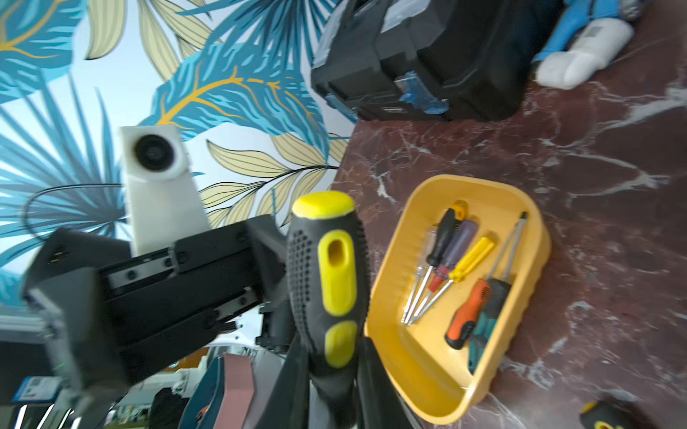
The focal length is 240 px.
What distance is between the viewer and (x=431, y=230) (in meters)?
0.367

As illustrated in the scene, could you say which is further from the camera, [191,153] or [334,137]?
[334,137]

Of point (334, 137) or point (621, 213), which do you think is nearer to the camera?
point (621, 213)

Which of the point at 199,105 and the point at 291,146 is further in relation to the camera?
the point at 291,146

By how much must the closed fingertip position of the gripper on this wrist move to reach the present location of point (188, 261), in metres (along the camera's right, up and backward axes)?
(-0.099, 0.019, -0.065)

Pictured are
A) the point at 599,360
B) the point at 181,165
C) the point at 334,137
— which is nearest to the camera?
the point at 181,165

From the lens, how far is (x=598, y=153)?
0.244 meters

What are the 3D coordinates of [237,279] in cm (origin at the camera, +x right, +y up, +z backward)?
(-7.5, -4.8, -18.1)

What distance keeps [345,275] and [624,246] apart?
29.1 cm

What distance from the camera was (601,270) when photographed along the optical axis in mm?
220

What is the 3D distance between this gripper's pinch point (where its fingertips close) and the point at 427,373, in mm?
285

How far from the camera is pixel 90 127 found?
0.499m

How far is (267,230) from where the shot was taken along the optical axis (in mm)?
163

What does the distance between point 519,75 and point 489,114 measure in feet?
0.162

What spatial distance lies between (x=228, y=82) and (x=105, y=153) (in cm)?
30.2

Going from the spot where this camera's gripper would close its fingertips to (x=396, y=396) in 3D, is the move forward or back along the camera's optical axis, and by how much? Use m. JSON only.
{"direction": "back", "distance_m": 0.030}

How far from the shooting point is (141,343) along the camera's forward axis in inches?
5.39

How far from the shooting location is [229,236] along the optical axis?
0.582ft

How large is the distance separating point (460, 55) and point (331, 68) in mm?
260

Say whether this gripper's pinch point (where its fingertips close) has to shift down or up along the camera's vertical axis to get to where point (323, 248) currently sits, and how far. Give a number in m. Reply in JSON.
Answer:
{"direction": "up", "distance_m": 0.042}

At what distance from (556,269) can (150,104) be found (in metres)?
0.750

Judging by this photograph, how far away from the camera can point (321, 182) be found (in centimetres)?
76.2

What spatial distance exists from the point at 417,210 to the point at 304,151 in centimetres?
44.9

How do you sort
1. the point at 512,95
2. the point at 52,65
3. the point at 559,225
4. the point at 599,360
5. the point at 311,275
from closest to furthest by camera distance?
1. the point at 311,275
2. the point at 599,360
3. the point at 559,225
4. the point at 512,95
5. the point at 52,65

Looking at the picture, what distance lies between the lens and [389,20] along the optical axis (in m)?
0.299

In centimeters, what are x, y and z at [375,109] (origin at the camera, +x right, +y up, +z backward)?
(7.9, 19.7, -49.9)

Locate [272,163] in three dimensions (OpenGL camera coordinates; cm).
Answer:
(-18.5, 12.5, -68.3)
